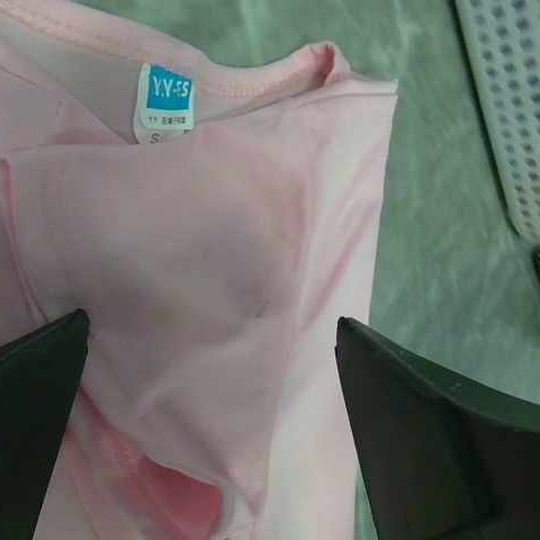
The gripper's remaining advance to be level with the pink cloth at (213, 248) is forty-one millimetres.
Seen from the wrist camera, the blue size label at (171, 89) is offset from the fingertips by sixteen millimetres to the left.
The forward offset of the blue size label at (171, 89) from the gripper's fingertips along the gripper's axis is seventy-seven millimetres.
